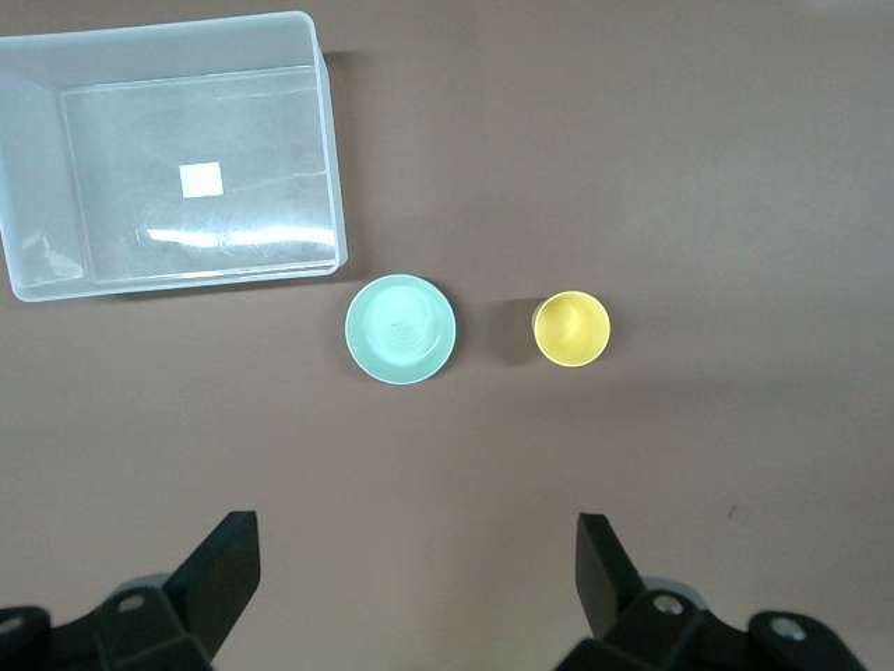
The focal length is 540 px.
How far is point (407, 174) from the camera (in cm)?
60.4
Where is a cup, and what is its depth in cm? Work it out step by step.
Position in the image: (573, 327)
Opposite edges: (532, 329), (609, 329)
Apparent size = 609 - 532 = 77 px
Actual size ~ 8.0 cm
Depth = focal length * actual size / apparent size = 540 * 8.0 / 77 = 56.1 cm
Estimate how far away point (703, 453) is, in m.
0.652
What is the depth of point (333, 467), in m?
0.649
